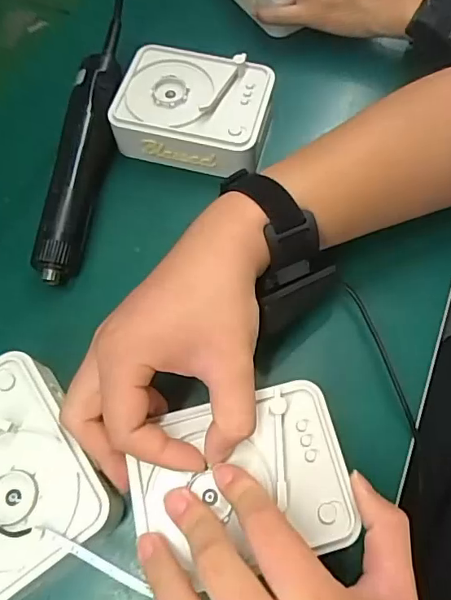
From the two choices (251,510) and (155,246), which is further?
(155,246)

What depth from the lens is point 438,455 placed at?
451 mm

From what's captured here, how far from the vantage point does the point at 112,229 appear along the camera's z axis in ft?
1.341

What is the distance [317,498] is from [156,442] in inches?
3.93

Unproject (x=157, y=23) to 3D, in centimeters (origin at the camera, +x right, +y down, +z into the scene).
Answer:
(-7.1, -28.7, 51.1)

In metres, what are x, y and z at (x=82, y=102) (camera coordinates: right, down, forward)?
(-0.119, -0.166, 0.422)

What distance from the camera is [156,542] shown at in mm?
290

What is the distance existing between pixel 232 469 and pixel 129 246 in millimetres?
195

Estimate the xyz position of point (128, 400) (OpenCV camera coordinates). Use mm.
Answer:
(-52, 54, 285)

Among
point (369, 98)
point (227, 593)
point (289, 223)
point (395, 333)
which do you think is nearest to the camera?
point (227, 593)

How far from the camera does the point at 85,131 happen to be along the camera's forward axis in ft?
1.378

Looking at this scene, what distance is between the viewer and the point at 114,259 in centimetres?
40.5

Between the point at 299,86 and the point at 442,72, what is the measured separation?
0.168 meters

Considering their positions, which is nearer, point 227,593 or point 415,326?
point 227,593

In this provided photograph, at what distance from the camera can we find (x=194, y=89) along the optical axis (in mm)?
420

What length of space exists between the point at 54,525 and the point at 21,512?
0.069 ft

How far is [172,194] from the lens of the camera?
1.425ft

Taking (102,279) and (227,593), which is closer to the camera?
(227,593)

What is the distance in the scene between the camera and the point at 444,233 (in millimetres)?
397

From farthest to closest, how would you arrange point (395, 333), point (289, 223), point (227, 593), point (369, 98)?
1. point (369, 98)
2. point (395, 333)
3. point (289, 223)
4. point (227, 593)

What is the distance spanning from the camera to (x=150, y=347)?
0.923 ft

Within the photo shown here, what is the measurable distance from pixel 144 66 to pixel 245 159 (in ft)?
0.411

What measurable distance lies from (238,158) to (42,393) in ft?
0.744
